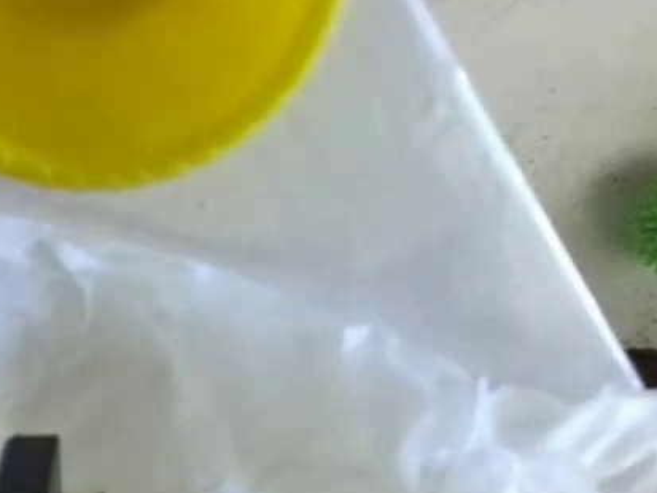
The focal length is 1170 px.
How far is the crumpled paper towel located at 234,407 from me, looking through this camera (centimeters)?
About 18.3 centimeters.
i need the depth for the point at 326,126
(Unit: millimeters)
About 174 millimeters.
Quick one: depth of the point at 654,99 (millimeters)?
About 424 millimeters.
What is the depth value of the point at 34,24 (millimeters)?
About 153 millimeters.
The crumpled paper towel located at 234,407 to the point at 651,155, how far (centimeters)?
About 28.4 centimeters.
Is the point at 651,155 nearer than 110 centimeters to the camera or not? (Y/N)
Y.
